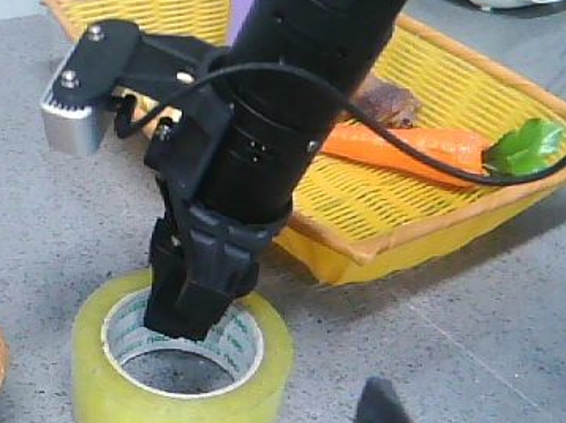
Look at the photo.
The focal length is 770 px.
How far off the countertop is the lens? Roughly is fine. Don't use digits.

Thirty-two centimetres.

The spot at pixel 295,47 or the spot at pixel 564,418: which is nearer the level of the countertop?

The spot at pixel 564,418.

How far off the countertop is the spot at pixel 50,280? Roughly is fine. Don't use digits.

Zero centimetres.

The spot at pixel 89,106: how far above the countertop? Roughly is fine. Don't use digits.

Sixteen centimetres.

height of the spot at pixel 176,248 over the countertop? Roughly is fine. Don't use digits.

Ten centimetres.

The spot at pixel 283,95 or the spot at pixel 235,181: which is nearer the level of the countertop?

The spot at pixel 235,181.

